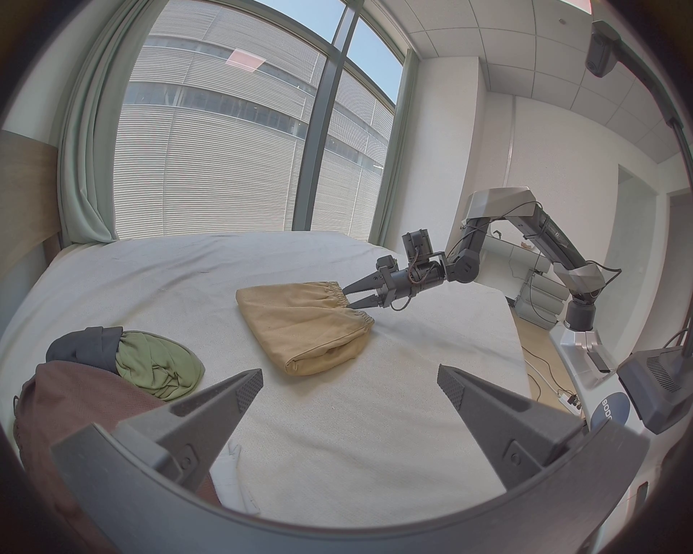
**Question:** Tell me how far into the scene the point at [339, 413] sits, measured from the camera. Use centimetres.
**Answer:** around 21.4 cm

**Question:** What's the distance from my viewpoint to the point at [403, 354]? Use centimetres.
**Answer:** around 34.8 cm

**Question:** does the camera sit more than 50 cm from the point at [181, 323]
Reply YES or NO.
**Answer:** NO

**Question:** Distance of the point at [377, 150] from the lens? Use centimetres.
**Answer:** around 184.6 cm

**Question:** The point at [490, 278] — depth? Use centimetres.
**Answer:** around 215.3 cm

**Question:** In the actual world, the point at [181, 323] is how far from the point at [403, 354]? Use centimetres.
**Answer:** around 43.5 cm

